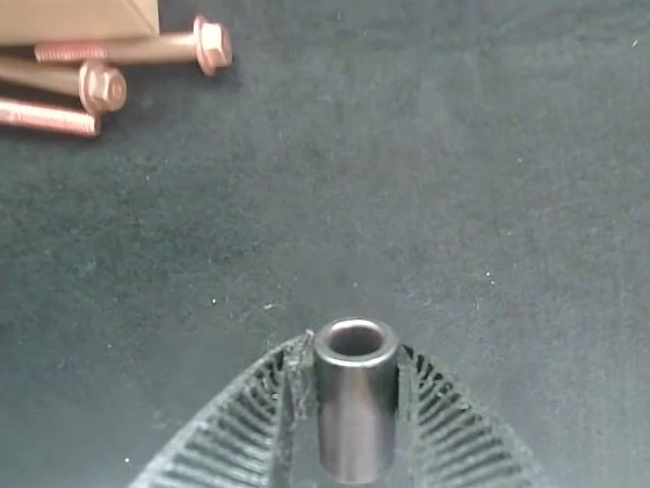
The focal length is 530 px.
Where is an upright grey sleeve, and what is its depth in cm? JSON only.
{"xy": [355, 407], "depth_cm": 12.0}
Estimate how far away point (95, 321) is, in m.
0.218
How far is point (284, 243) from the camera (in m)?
0.223
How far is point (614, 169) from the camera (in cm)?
23.3
